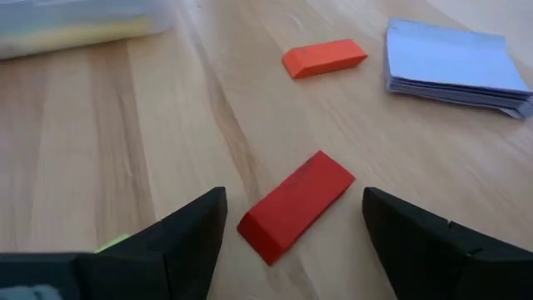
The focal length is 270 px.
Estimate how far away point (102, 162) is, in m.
0.123
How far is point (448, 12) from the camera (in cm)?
21.0
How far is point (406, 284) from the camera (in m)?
0.079
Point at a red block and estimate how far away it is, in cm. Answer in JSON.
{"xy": [296, 204], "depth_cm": 10.6}
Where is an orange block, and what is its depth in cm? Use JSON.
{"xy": [324, 57], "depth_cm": 16.3}
